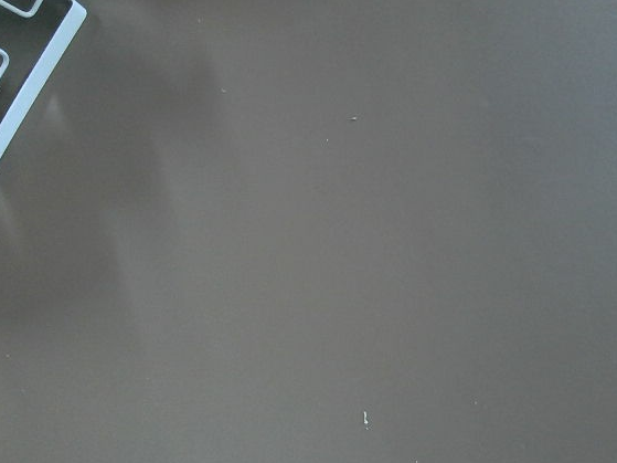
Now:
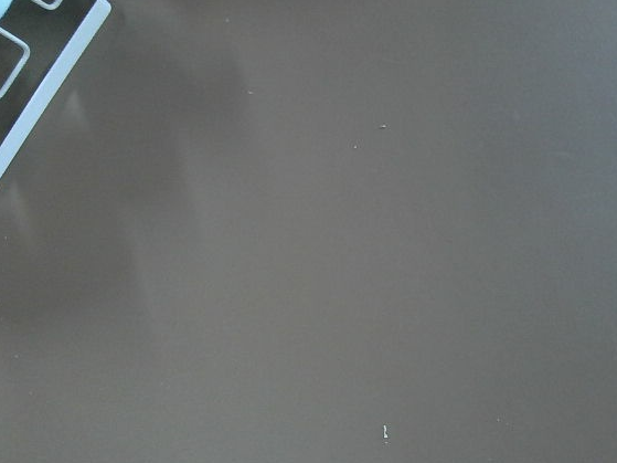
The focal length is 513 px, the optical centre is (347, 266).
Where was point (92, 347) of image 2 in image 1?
[80, 345]
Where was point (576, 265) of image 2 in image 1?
[548, 249]
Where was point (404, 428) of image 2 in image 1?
[384, 413]
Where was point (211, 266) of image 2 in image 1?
[191, 262]
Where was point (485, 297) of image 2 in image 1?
[459, 283]
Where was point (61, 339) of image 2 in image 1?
[50, 338]
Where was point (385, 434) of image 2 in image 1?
[365, 420]
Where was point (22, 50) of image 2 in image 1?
[1, 58]
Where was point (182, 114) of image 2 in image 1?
[158, 114]
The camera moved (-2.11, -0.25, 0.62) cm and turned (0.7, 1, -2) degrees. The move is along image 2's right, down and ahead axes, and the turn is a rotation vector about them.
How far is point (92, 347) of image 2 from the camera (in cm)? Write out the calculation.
Match in image 1: (80, 345)
Lens distortion: small
Without the rotation = (80, 345) rotated by (-0.7, -1, 2) degrees = (65, 343)
Disparity in x = 65 - 92 = -27 px
Pixels from centre = 65 - 347 = -282 px
Depth = (focal length * move right - pixels from centre * move ahead) / disparity = (513 * (-2.11) - (-282) * 0.62) / (-27) = (-1082.43 - (-174.84)) / (-27) = -907.59 / (-27) = 33.6 cm
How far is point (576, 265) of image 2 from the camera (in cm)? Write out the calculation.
Match in image 1: (548, 249)
Lens distortion: small
Without the rotation = (548, 249) rotated by (-0.7, -1, 2) degrees = (538, 262)
Disparity in x = 538 - 576 = -38 px
Pixels from centre = 538 - 347 = 191 px
Depth = (focal length * move right - pixels from centre * move ahead) / disparity = (513 * (-2.11) - 191 * 0.62) / (-38) = (-1082.43 - 118.42) / (-38) = -1200.85 / (-38) = 31.6 cm
